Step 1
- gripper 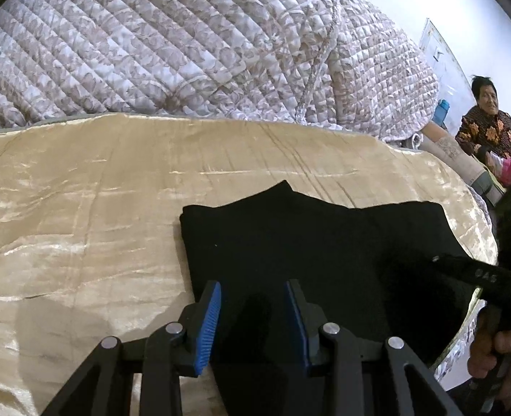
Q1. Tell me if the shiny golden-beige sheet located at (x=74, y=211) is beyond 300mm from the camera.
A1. no

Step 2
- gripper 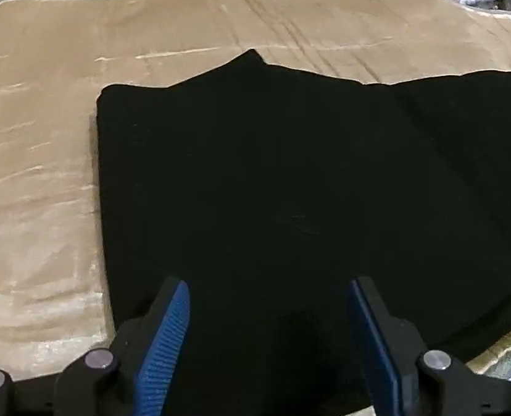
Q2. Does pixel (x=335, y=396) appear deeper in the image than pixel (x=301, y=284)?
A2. no

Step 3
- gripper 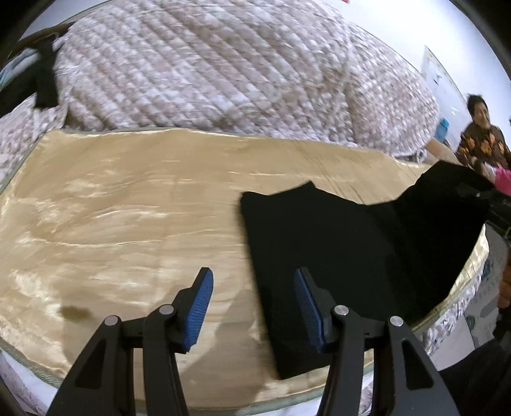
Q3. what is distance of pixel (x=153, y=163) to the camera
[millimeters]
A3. Estimated at 286mm.

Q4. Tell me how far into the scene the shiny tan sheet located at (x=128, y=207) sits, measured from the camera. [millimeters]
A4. Estimated at 206mm.

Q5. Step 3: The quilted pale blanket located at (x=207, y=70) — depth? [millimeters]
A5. About 366mm from the camera.

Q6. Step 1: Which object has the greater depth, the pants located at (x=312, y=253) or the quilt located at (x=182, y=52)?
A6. I think the quilt.

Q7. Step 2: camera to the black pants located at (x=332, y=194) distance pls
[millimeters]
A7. Depth: 186mm.

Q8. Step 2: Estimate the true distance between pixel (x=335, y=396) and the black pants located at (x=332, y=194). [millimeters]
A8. It's about 98mm.

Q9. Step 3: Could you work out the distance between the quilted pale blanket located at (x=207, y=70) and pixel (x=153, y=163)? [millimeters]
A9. Best guess: 286mm.

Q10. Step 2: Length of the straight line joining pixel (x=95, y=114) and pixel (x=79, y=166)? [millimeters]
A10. Around 47mm.

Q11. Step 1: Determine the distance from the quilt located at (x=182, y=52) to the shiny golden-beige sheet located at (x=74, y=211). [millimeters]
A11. ~334mm

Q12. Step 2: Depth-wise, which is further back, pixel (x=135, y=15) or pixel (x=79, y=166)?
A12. Pixel (x=135, y=15).

